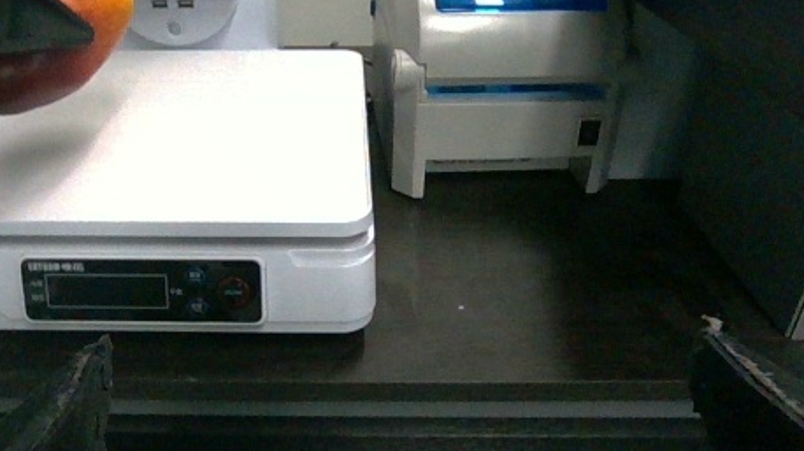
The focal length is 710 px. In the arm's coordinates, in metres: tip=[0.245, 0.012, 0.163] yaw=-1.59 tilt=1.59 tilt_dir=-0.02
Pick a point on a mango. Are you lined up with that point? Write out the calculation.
Mango: at (37, 81)
Where the gripper would land if lowered vertically: below the image
Gap right in the image: about -0.171 m
Gap up in the image: about 0.287 m
Image right, in the arm's axes = (cos(yaw), sin(yaw)) = (cos(-1.59), sin(-1.59)) = (-0.019, -1.000)
Image up, in the arm's axes = (-sin(yaw), cos(yaw)) = (1.000, -0.019)
Move = gap right * image right + gap up * image up = -0.171 * (-0.019, -1.000) + 0.287 * (1.000, -0.019) = (0.290, 0.166) m
Target = tip + move = (0.245, 0.012) + (0.290, 0.166) = (0.535, 0.178) m
Distance to move = sqrt(0.290^2 + 0.166^2) = 0.334 m
Lined up (within 0.02 m)? 0.334 >= 0.02, so no
